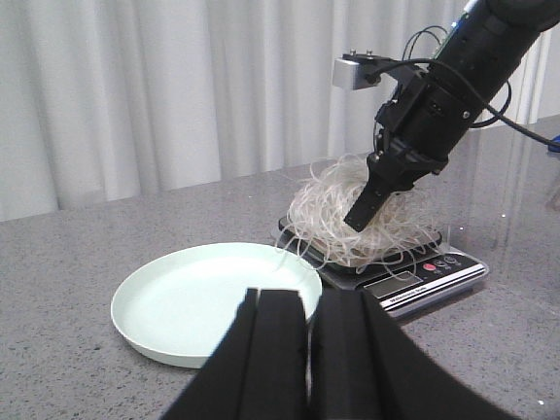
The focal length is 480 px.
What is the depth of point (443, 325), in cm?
41.3
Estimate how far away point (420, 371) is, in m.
0.08
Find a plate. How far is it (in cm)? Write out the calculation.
Pixel: (173, 308)
Opposite edges: (124, 337), (299, 258)
Size in the image = sqrt((299 - 124)**2 + (337 - 258)**2) = 192 px
Physical size ~ 17.7 cm
Depth = focal length * physical size / size in the image = 480 * 17.7 / 192 = 44.2 cm
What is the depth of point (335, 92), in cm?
87.4
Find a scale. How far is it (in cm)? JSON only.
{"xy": [439, 271], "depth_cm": 45.4}
